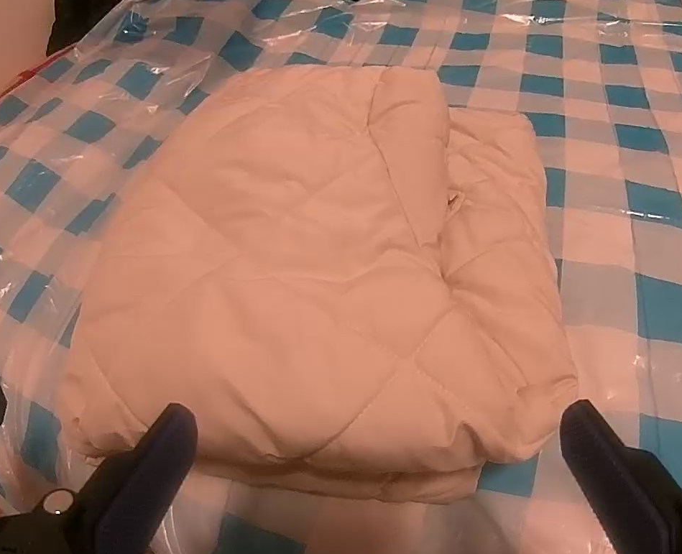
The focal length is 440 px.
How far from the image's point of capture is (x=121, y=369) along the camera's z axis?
0.599ft

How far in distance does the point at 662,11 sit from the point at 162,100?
80.6 cm

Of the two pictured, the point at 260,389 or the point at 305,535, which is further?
the point at 305,535

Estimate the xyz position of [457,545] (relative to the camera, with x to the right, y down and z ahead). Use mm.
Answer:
(57, 137, 192)

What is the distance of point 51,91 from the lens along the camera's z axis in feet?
1.777

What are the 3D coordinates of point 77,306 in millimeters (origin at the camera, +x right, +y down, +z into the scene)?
(-246, 26, 360)

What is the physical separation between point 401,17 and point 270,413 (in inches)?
26.60

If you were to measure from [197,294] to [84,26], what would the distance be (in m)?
0.729

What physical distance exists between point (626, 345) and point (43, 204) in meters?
0.577

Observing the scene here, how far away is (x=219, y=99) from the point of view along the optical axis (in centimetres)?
31.8

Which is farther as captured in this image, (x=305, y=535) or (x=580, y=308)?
(x=580, y=308)

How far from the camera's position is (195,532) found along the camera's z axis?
0.228 m

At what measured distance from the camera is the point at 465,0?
0.612 meters

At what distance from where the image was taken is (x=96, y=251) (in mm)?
400

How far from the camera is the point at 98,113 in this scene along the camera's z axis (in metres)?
0.508

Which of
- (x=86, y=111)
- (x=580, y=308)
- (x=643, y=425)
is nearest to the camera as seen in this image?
(x=643, y=425)

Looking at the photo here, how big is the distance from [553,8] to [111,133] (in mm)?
685

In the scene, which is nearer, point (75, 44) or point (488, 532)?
point (488, 532)

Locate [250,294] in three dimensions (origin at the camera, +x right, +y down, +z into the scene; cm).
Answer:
(-4.0, 0.7, 19.2)

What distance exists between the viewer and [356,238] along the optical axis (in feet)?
0.708

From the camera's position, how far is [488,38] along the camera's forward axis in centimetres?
57.3

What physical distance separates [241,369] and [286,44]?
0.599 m

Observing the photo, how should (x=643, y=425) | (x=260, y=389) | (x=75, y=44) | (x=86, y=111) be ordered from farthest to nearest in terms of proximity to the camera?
(x=75, y=44) > (x=86, y=111) > (x=643, y=425) > (x=260, y=389)
